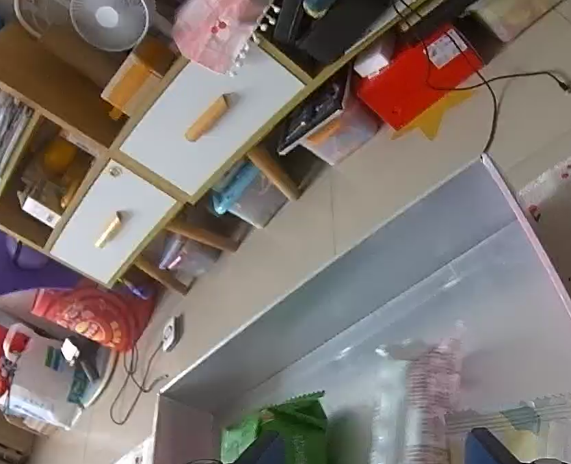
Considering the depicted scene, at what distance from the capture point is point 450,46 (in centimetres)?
87.0

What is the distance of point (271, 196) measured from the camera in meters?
1.192

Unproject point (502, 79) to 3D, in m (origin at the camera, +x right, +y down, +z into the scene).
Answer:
(0.374, -0.287, 0.831)

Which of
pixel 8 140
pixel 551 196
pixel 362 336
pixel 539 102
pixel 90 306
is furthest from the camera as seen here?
pixel 90 306

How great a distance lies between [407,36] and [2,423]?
7.784 ft

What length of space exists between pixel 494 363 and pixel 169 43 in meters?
0.995

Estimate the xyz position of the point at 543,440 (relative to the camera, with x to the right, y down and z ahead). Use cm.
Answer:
(8.8, 7.0, 14.8)

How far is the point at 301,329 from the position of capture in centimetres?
28.1

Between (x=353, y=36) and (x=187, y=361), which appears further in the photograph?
(x=187, y=361)

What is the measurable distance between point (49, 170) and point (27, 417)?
122.9 cm

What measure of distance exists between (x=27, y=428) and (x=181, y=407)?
209.3cm

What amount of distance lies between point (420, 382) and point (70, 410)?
6.120ft

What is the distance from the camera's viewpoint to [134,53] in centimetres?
92.6

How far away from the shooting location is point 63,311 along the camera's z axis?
1450 mm

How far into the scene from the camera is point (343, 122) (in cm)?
102.4

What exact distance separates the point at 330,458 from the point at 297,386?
0.057 meters

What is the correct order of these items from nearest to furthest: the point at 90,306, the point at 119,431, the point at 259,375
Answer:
1. the point at 259,375
2. the point at 119,431
3. the point at 90,306

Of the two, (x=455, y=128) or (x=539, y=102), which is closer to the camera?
(x=539, y=102)

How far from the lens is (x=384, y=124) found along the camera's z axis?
41.38 inches

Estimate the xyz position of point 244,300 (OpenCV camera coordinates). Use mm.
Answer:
(-92, 150, 1129)

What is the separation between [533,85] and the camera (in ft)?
2.503

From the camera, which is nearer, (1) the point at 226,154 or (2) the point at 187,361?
(1) the point at 226,154

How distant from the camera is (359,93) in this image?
953mm
